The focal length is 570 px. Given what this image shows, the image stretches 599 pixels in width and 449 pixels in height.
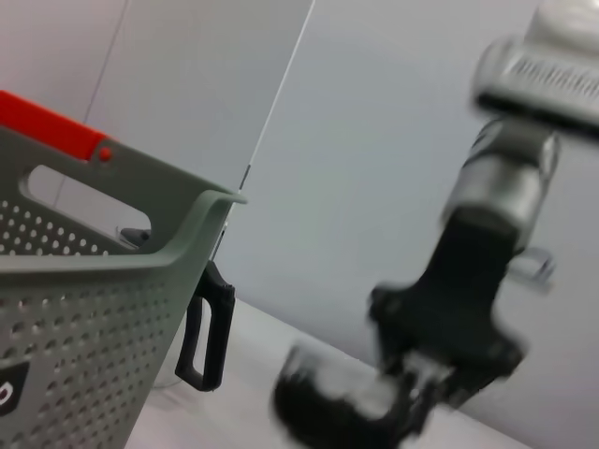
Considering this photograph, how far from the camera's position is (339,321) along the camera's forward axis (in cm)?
85.3

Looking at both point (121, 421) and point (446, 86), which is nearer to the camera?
point (121, 421)

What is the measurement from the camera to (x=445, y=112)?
814 millimetres

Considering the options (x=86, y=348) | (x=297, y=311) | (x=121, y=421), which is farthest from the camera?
(x=297, y=311)

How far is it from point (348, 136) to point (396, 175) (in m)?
0.093

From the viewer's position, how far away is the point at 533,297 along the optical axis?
77.9 cm

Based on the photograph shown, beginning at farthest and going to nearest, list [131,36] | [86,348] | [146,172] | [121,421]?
[131,36] → [146,172] → [121,421] → [86,348]

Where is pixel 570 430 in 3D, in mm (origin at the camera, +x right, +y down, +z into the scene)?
(364, 268, 757)

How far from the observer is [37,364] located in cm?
22.1

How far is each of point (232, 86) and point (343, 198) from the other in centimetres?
23.0

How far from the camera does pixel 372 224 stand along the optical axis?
0.841 meters

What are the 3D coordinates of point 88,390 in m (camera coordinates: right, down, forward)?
(-0.094, 0.075, 0.263)

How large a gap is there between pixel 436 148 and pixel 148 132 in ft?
1.319

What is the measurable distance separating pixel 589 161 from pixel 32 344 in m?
0.744

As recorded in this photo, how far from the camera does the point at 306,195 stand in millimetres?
870

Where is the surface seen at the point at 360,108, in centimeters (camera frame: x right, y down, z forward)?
(10.0, -17.8, 84.8)

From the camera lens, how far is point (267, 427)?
50.6 cm

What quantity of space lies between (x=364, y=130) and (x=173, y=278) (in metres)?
0.598

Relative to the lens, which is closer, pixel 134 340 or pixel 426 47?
pixel 134 340

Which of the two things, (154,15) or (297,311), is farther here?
(297,311)

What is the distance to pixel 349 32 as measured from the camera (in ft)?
2.801

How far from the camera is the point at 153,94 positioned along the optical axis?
758 millimetres

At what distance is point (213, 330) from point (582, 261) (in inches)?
21.05
